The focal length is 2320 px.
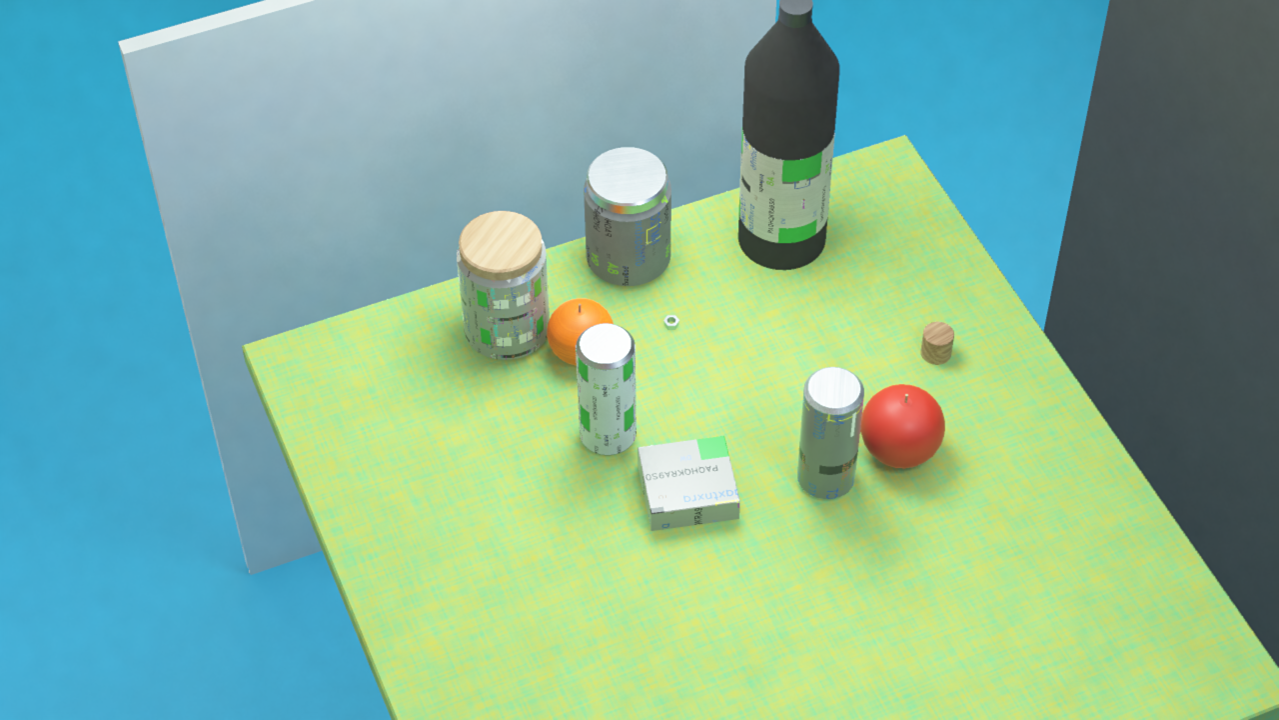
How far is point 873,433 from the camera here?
6.877 ft

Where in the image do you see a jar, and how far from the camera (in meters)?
(503, 285), 2.131 meters

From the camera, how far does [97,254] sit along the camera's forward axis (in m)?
3.437

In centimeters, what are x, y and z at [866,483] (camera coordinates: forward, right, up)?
(212.4, 20.8, -11.3)

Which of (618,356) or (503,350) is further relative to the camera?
(503,350)

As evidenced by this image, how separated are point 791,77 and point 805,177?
0.124m

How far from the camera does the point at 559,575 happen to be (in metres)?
2.063

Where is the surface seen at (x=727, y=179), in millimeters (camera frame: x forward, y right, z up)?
(2873, 110, 224)

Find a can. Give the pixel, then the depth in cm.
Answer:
(829,432), 203.1 cm

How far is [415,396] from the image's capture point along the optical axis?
7.192 feet

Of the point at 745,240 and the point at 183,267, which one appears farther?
the point at 183,267

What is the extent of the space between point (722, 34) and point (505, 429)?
2.334 ft

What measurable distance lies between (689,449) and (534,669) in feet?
0.844

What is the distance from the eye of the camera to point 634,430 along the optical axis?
2.138m

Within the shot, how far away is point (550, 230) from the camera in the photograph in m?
2.808

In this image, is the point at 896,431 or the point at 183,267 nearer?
the point at 896,431

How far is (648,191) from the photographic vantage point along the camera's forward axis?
7.201 ft

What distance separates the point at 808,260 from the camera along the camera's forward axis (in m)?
2.290

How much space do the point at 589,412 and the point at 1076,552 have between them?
1.493 ft
